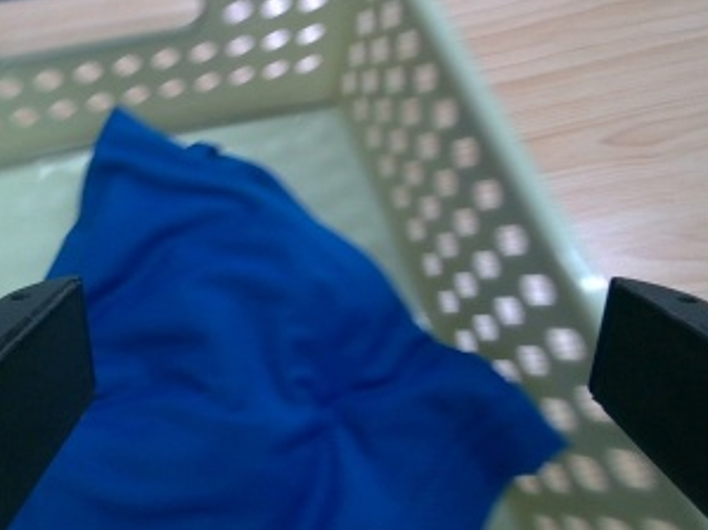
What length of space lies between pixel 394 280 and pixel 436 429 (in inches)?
2.32

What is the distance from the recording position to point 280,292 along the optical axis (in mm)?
197

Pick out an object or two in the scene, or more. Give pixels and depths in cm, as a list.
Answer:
- crumpled blue cloth [268, 367]: 18.9 cm

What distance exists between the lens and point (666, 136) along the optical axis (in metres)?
0.266

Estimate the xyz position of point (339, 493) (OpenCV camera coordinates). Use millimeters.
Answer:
(-5, 76, 171)

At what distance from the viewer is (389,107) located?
19.6 cm

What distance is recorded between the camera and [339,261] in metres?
0.204

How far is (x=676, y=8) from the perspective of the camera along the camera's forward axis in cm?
30.9

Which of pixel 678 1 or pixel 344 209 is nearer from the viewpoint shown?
pixel 344 209

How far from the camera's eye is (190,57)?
20.0 cm

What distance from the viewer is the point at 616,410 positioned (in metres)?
0.088

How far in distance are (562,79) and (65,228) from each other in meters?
0.249

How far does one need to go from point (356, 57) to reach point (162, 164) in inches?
3.61

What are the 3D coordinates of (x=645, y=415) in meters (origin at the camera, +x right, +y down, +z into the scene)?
(0.044, 0.023, 0.083)

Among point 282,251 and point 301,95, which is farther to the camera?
point 301,95

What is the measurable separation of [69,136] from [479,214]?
0.172 m

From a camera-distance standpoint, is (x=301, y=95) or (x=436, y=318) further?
(x=301, y=95)

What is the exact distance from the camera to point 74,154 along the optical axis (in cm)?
21.3
